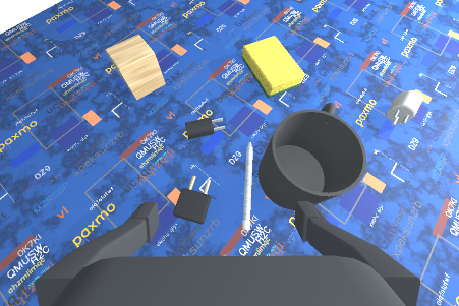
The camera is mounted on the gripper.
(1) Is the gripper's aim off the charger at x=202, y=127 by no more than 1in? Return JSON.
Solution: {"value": false}
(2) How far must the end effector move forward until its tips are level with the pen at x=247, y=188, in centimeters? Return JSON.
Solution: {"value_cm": 11.7}
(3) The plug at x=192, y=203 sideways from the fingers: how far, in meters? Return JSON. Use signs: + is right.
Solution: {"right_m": -0.038}
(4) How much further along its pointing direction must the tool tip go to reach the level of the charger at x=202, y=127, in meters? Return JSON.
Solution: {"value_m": 0.153}
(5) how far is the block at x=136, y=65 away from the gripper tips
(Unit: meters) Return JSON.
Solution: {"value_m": 0.228}
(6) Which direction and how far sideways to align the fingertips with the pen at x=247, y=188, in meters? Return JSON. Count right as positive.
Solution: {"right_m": 0.027}
